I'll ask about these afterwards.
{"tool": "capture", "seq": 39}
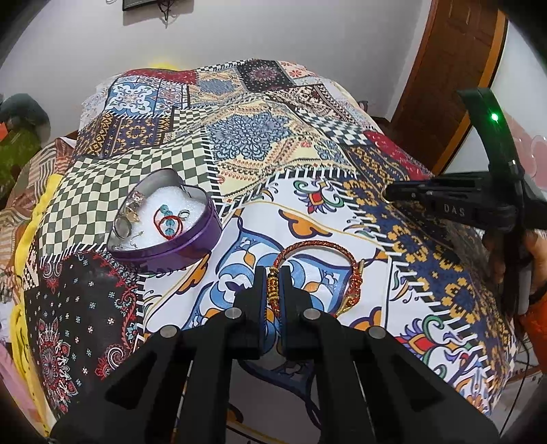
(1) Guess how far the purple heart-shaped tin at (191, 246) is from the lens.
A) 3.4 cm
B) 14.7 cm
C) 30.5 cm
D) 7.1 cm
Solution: B
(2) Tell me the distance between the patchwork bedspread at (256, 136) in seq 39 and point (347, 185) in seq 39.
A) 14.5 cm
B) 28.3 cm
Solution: A
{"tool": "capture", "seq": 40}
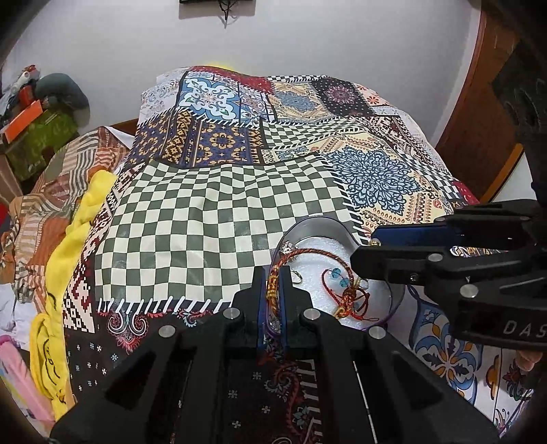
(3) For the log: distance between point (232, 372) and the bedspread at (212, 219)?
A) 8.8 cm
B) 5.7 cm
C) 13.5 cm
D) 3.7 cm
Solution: C
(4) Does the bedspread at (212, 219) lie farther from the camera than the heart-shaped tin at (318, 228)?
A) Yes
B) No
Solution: A
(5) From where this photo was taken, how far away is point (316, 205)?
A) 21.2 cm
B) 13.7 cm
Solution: A
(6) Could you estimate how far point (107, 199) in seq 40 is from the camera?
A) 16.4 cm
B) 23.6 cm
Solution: B
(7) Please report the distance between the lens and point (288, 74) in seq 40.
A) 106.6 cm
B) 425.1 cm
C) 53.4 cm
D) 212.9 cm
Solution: A
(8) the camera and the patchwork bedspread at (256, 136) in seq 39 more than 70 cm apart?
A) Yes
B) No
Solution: B
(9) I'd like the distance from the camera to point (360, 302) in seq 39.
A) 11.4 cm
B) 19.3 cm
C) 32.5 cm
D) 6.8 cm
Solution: A
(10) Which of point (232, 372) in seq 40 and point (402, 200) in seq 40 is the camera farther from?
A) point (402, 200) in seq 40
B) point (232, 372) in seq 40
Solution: A
